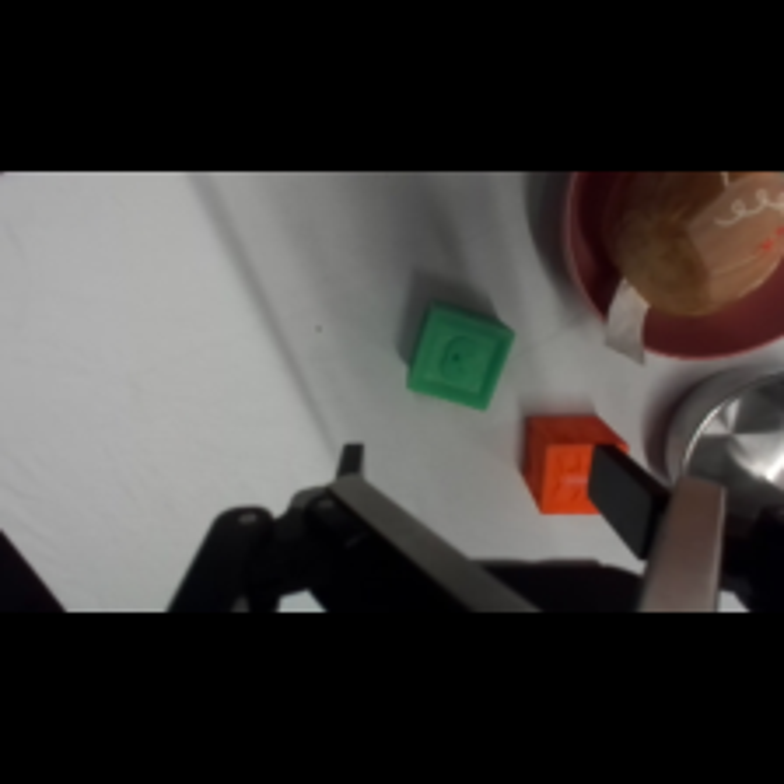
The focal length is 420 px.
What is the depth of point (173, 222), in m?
0.304
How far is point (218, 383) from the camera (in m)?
0.339
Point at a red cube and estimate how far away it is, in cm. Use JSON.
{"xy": [565, 460], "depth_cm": 29.2}
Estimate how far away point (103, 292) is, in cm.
32.1
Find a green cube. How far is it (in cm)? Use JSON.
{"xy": [460, 355], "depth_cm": 27.6}
